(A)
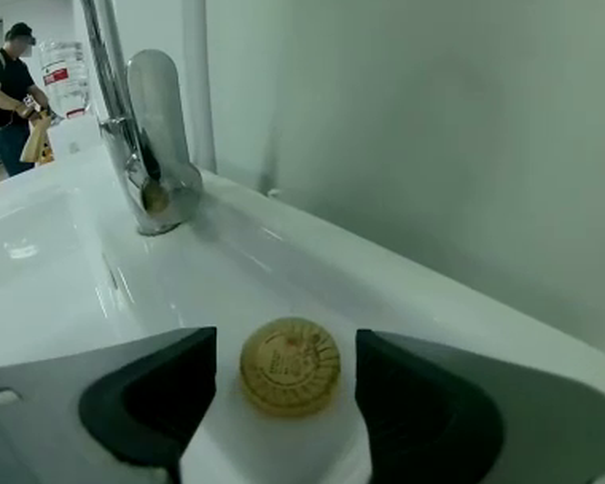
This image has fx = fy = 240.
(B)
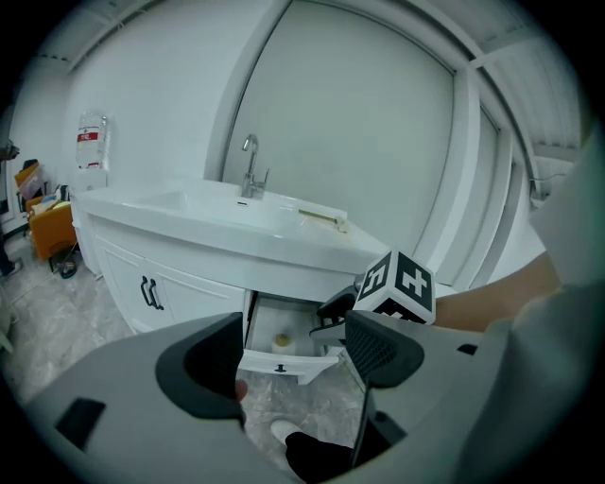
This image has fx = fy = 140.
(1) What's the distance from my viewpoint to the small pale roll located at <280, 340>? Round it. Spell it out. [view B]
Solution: Forty-four centimetres
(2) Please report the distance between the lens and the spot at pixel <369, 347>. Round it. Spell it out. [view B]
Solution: Six centimetres
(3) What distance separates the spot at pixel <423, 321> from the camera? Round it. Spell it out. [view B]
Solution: Nine centimetres
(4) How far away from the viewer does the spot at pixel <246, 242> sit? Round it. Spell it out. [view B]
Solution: Twenty-four centimetres
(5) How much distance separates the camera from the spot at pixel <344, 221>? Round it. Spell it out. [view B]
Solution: Sixty-four centimetres
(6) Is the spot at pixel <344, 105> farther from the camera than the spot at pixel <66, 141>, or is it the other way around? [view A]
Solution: The spot at pixel <66, 141>
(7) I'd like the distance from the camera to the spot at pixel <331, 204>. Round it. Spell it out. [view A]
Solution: Thirty-one centimetres
